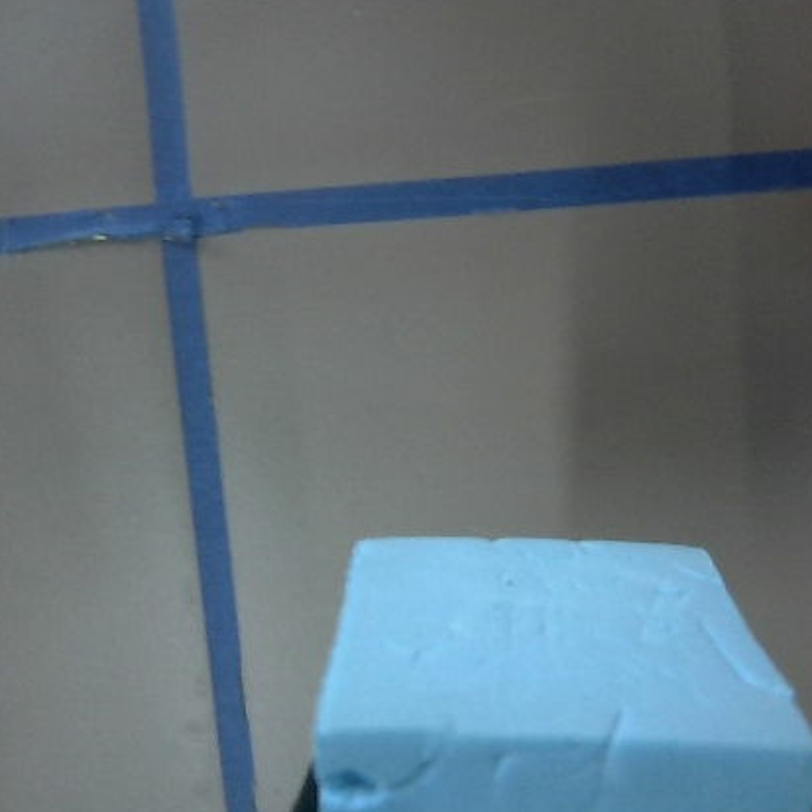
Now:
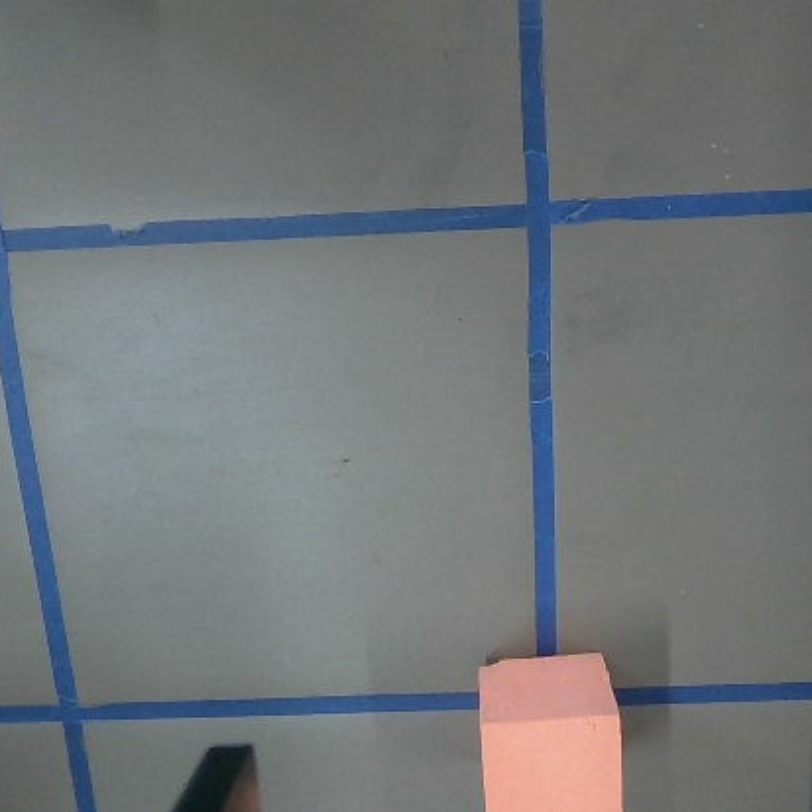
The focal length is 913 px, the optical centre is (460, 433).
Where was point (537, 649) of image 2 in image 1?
out of view
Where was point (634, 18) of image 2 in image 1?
out of view
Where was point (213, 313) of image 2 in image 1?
out of view
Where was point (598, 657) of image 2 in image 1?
out of view
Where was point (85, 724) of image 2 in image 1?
out of view
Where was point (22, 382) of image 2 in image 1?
out of view
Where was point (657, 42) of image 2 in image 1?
out of view
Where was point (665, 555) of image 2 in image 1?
out of view
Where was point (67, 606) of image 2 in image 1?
out of view
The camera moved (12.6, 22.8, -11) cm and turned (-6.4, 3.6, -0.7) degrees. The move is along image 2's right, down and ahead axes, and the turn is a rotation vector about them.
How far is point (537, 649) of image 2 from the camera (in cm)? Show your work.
Match in image 1: out of view, so can't triangulate
Estimated depth ≈ 45.5 cm
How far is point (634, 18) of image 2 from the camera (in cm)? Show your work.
Match in image 1: out of view, so can't triangulate
Estimated depth ≈ 37.9 cm
